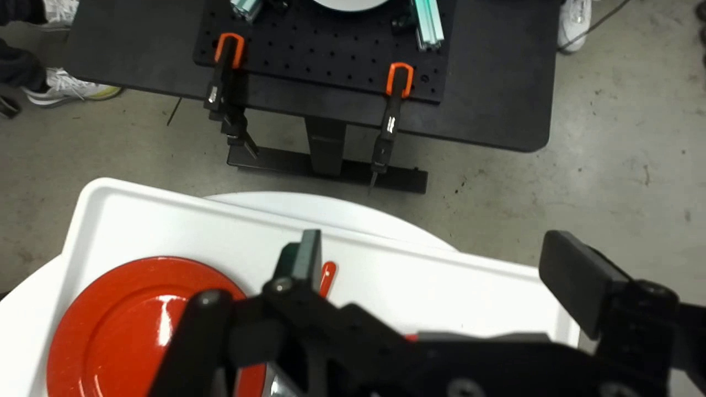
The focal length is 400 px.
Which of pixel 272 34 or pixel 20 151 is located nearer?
pixel 272 34

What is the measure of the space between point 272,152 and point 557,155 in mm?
1000

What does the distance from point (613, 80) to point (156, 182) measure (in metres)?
1.68

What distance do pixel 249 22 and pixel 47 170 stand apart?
125.6 centimetres

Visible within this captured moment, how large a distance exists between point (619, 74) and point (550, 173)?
18.69 inches

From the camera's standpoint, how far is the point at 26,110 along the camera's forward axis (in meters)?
1.39

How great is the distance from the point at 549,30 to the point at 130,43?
0.53 meters

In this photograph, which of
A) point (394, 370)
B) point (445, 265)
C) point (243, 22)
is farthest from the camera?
point (445, 265)

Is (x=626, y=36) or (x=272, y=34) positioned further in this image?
(x=626, y=36)

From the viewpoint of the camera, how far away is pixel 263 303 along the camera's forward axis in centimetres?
11.3

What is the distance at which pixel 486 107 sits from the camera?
1.671 ft

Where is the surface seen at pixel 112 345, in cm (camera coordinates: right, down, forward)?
(-30.0, 18.4, 50.6)

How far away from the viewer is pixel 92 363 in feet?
1.63

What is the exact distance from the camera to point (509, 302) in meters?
0.55

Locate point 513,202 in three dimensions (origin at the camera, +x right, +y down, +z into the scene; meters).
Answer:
(0.559, 0.012, 1.410)

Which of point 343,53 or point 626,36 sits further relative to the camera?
point 626,36

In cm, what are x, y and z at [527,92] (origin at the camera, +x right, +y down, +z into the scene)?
(22.1, -13.6, 51.4)

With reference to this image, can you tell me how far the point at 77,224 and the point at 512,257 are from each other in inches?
49.52

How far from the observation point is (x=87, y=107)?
140.4cm

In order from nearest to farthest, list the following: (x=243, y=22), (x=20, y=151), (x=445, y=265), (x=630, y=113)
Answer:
(x=243, y=22) < (x=445, y=265) < (x=20, y=151) < (x=630, y=113)

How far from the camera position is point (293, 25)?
19.69 inches

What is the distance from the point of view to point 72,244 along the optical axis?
50.7cm

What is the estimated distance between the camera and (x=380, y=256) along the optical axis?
0.55 m
